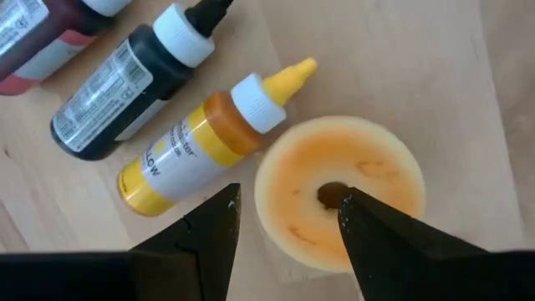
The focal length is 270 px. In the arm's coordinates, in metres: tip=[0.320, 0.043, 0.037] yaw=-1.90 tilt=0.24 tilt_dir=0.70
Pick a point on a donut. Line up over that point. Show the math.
Donut: pixel (337, 153)
Spot straight below the gripper: (297, 177)
Gap right in the picture ~ 0.018 m
Gap up in the picture ~ 0.013 m
Picture right, in the arm's axes = (cos(yaw), sin(yaw)) = (cos(-1.90), sin(-1.90)) = (-0.323, -0.946)
Picture up, in the arm's axes = (-sin(yaw), cos(yaw)) = (0.946, -0.323)
Move = gap right * picture right + gap up * picture up = 0.018 * (-0.323, -0.946) + 0.013 * (0.946, -0.323) = (0.006, -0.021) m
Goal = tip + move = (0.320, 0.043) + (0.006, -0.021) = (0.326, 0.022) m
Distance to move = sqrt(0.006**2 + (-0.021)**2) = 0.022 m
Lined up before the move (within 0.02 m)? 0.022 >= 0.02, so no
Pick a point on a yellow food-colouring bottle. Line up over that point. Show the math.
Yellow food-colouring bottle: pixel (205, 145)
Spot straight below the gripper: (297, 177)
Gap right in the picture ~ -0.043 m
Gap up in the picture ~ 0.016 m
Picture right, in the arm's axes = (cos(yaw), sin(yaw)) = (cos(-1.90), sin(-1.90)) = (-0.323, -0.946)
Picture up, in the arm's axes = (-sin(yaw), cos(yaw)) = (0.946, -0.323)
Move = gap right * picture right + gap up * picture up = -0.043 * (-0.323, -0.946) + 0.016 * (0.946, -0.323) = (0.029, 0.036) m
Goal = tip + move = (0.320, 0.043) + (0.029, 0.036) = (0.349, 0.079) m
Distance to move = sqrt(0.029**2 + 0.036**2) = 0.046 m
Lined up before the move (within 0.02 m)? 0.046 >= 0.02, so no
